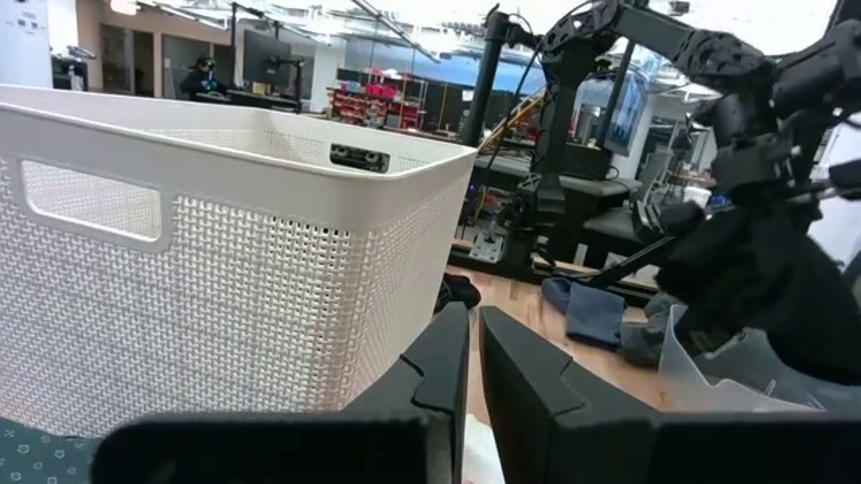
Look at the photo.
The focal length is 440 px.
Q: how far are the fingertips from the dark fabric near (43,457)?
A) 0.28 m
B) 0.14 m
A)
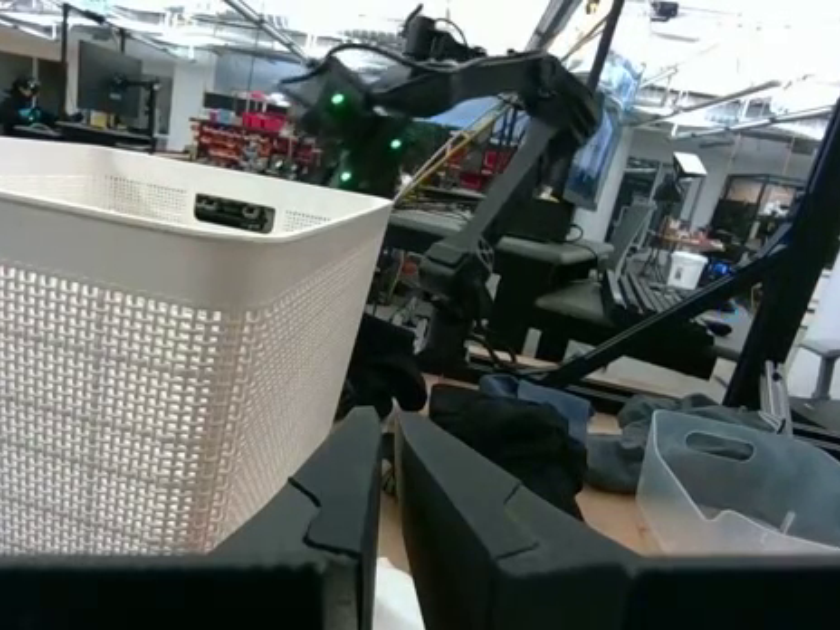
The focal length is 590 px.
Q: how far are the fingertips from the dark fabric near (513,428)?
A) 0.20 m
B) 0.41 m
B)
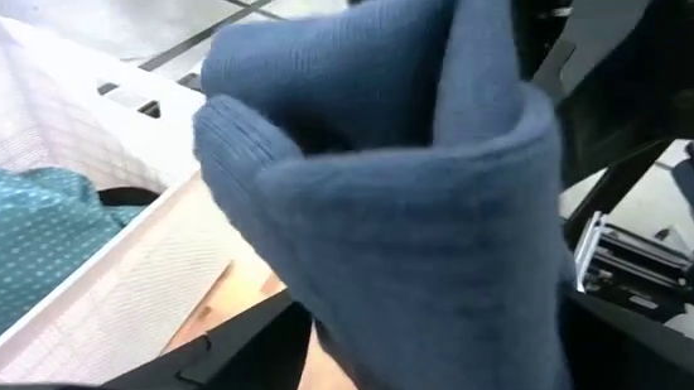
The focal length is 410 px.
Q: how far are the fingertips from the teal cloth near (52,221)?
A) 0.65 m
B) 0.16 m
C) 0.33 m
C)
